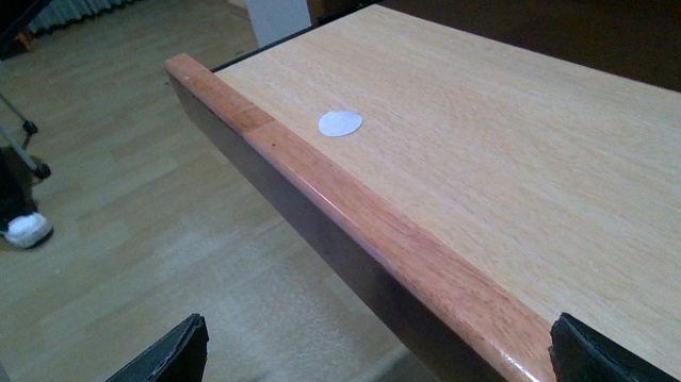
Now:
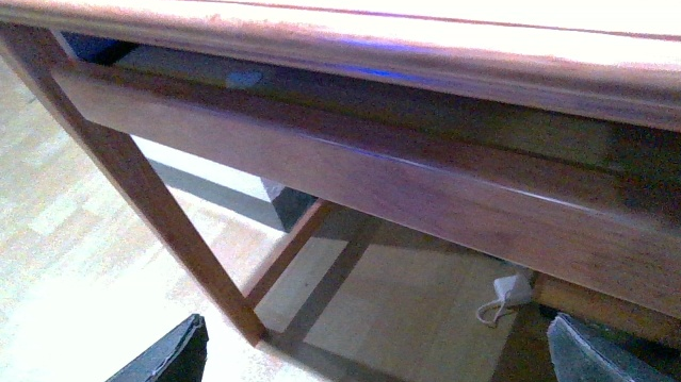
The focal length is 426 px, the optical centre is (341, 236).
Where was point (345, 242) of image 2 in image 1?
hidden
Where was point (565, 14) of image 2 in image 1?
out of view
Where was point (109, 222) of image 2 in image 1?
hidden
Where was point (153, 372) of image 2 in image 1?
on the gripper
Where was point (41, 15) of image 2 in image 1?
out of view
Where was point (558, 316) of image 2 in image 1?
on the gripper
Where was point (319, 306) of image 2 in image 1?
hidden
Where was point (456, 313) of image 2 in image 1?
hidden
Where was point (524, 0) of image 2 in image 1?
out of view
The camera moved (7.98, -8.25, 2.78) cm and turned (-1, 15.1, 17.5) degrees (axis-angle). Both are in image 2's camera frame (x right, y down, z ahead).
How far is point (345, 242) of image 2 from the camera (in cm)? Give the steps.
Match in image 1: hidden, so can't triangulate
Depth ≈ 106.5 cm
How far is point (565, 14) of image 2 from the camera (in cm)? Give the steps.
Match in image 1: out of view, so can't triangulate
Depth ≈ 12.9 cm
